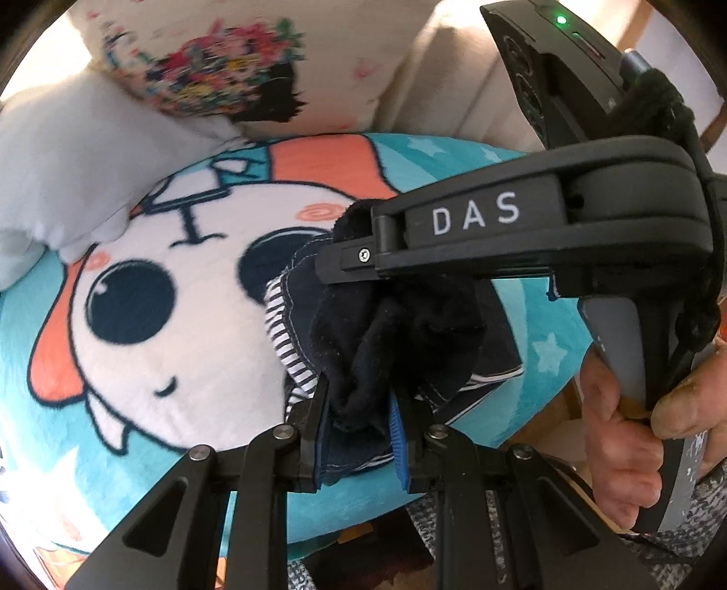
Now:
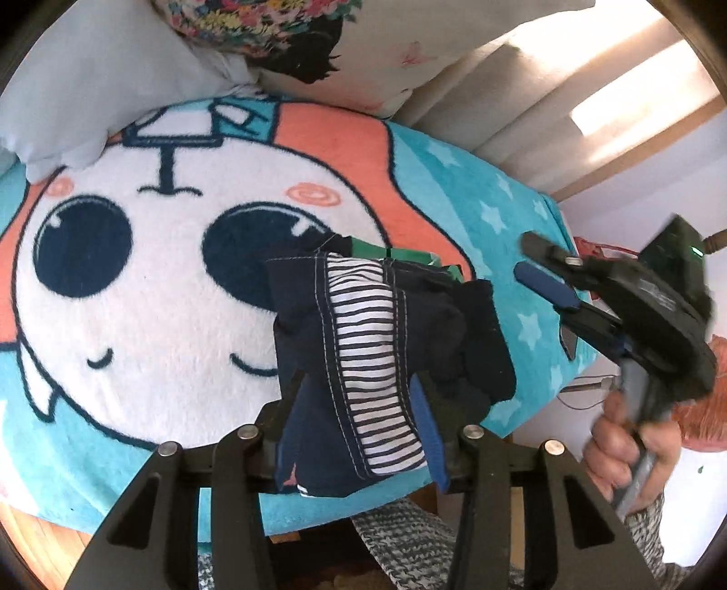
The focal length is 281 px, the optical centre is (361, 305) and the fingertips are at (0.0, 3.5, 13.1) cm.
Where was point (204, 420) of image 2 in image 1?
[268, 420]
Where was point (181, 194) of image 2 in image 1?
[208, 241]
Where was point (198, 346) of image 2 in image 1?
[253, 357]
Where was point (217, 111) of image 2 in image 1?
[217, 167]
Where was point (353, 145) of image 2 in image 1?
[343, 163]
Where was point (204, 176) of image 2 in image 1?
[224, 222]
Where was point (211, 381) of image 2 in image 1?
[269, 384]
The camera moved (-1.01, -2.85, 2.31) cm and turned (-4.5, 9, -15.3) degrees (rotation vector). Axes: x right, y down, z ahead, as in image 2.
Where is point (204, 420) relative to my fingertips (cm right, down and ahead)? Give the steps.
Match in image 1: (268, 420)
Lens distortion: too large to triangulate
Depth: about 14.6 cm
Right of the camera: about -9.8 cm
Down from the camera: about 7.3 cm
From the fingertips = (right, down, depth) - fingertips = (-9.8, 7.3, 14.6) - (0.0, 3.5, 13.1) = (-9.8, 3.8, 1.5) cm
Between the fingers? no
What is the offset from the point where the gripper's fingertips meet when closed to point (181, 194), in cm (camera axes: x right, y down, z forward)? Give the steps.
Match in image 1: (208, 241)
Lens distortion: too large to triangulate
Depth: about 17.1 cm
Right of the camera: about -13.8 cm
Down from the camera: about -8.5 cm
From the fingertips = (right, down, depth) - fingertips = (-13.8, -8.5, 17.1) - (0.0, 3.5, 13.1) = (-13.8, -12.0, 4.0) cm
Between the fingers? no
